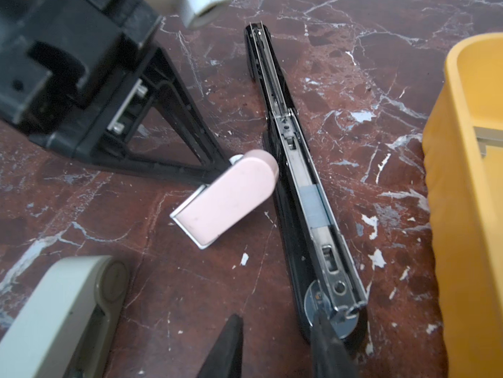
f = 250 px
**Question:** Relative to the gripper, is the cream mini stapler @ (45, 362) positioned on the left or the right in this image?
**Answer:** Left.

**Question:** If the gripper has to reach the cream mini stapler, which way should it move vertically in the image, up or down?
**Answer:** Down.

